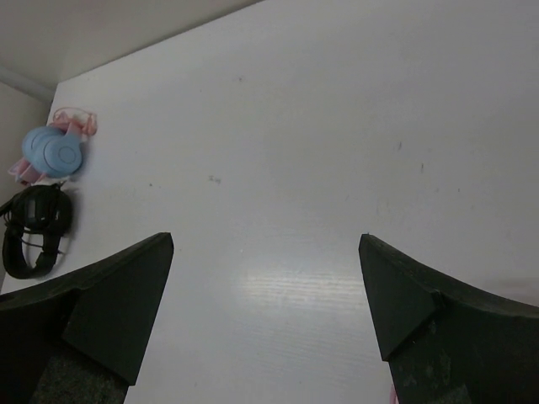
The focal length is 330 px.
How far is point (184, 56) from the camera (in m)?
0.605
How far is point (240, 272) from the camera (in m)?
0.428
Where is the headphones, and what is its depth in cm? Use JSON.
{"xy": [42, 209], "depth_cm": 58.4}
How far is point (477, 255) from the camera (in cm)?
30.9
